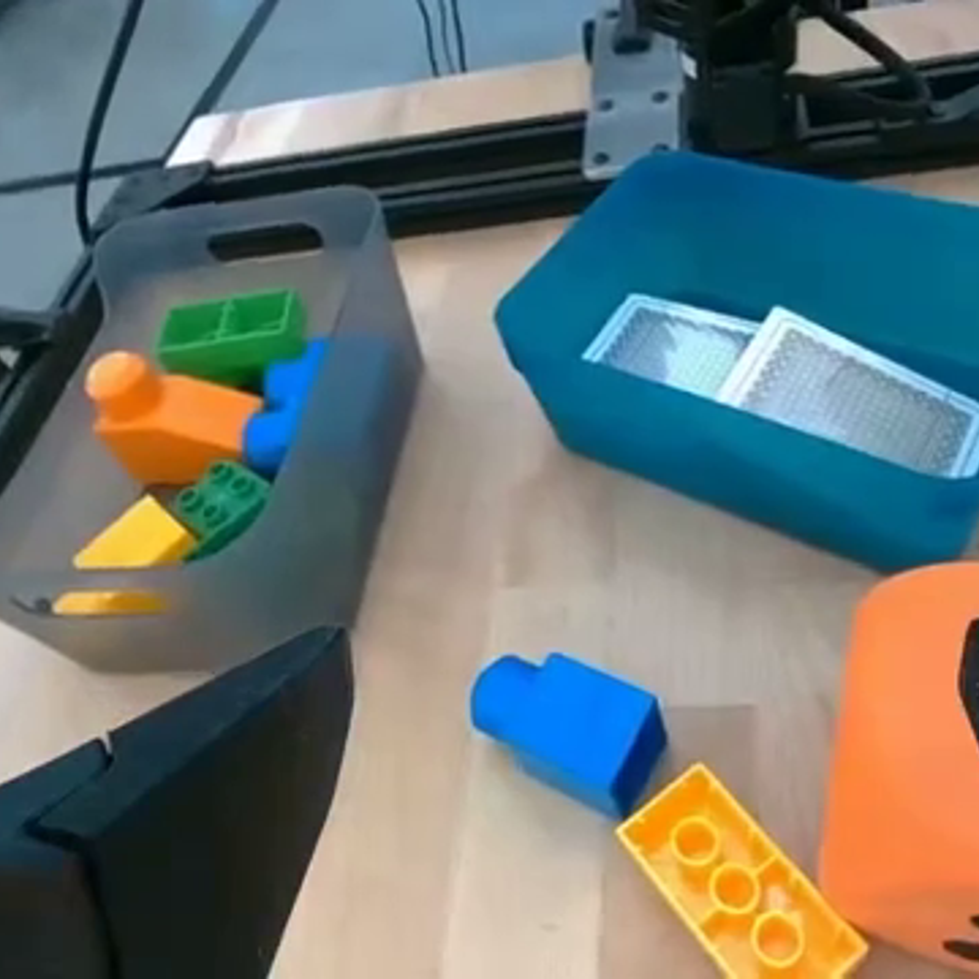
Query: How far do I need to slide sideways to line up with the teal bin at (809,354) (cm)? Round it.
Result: Right by 8cm.
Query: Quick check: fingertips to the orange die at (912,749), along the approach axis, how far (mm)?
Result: About 65mm.
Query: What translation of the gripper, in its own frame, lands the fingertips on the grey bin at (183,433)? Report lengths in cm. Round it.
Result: Left by 17cm, down by 5cm, forward by 26cm.
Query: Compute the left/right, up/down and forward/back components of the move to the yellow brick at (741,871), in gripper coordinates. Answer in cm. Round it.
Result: Right by 4cm, down by 12cm, forward by 9cm.
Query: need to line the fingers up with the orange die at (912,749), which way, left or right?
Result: Right.
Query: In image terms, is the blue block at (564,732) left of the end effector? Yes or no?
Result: Yes.
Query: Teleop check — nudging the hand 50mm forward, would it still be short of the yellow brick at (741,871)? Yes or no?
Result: Yes.
